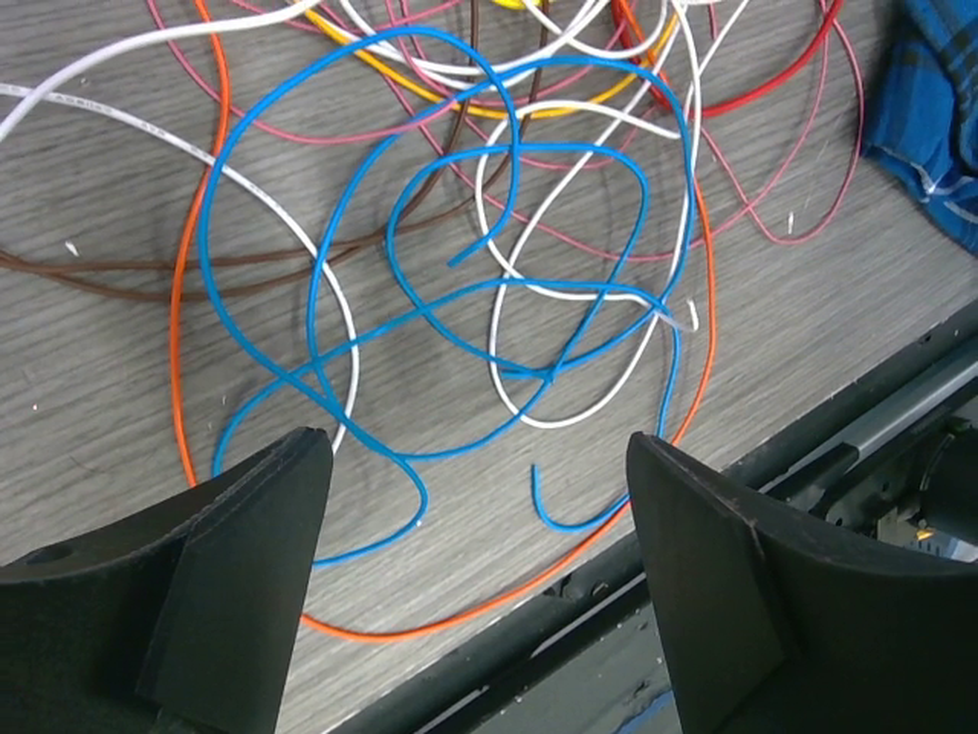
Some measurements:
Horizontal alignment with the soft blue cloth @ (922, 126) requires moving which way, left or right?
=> My answer: right.
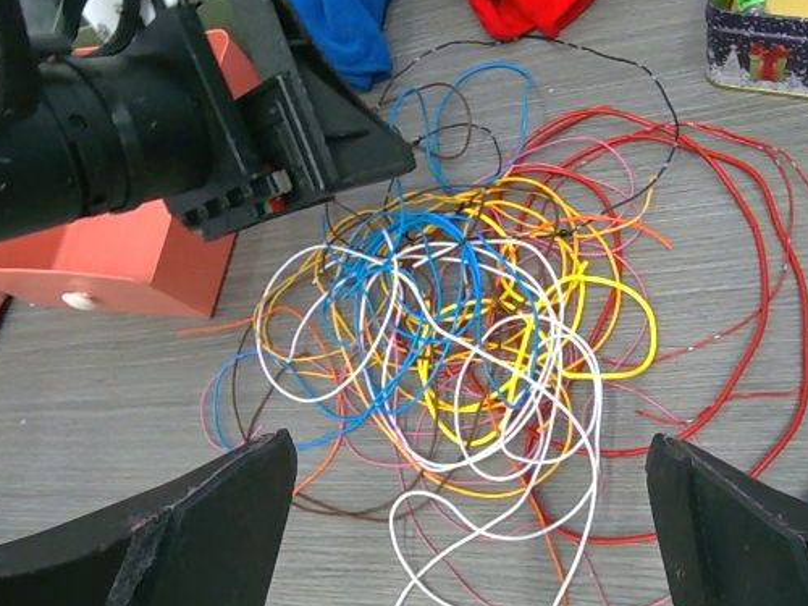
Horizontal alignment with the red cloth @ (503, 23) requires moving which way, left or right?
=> My answer: right.
